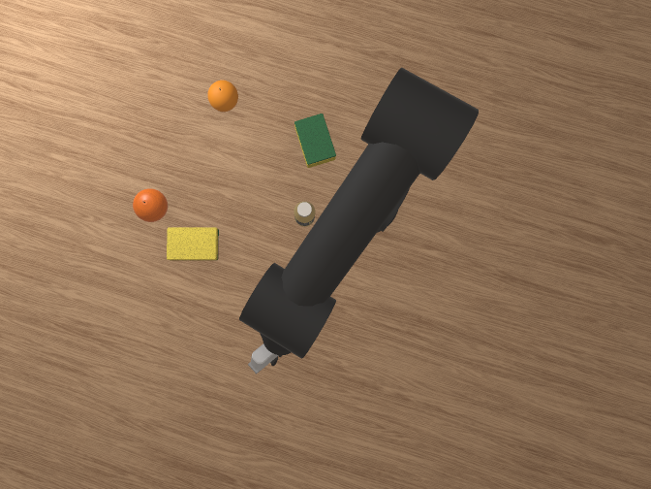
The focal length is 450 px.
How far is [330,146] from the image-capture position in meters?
1.028

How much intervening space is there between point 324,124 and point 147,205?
435 millimetres

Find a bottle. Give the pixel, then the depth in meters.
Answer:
(304,213), 0.944 meters

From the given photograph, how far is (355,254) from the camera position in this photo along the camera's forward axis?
0.662 m

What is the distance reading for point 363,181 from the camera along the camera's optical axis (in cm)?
62.3

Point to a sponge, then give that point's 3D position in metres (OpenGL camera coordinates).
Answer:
(192,244), at (-0.303, 0.001, -1.004)

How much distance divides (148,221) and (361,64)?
24.55 inches

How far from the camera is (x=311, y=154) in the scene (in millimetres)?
1024

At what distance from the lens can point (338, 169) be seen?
1059 mm

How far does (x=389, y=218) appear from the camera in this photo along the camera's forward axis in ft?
2.987

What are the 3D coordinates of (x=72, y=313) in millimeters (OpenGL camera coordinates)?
(-585, -160, -1001)

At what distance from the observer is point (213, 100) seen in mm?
1007

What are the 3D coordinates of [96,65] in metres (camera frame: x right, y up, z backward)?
(-0.560, 0.437, -1.062)

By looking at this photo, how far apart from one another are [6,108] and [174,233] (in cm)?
53.2

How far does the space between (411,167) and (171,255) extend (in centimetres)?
61.6

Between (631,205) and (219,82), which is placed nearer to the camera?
(219,82)

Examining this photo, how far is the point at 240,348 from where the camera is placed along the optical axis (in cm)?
100.8
